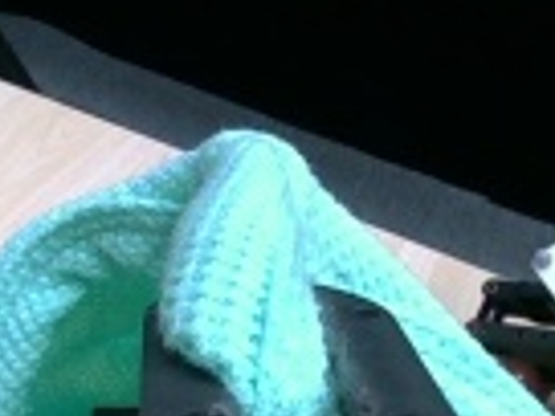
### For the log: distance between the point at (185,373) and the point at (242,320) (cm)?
Approx. 0.8 cm.

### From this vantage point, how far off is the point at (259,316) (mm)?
Approx. 91 mm.

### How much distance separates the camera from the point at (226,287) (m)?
Approx. 0.091 m.

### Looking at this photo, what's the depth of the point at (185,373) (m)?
Approx. 0.086 m.

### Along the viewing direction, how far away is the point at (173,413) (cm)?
Approx. 7.8 cm.

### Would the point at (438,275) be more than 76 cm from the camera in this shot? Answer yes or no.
No.

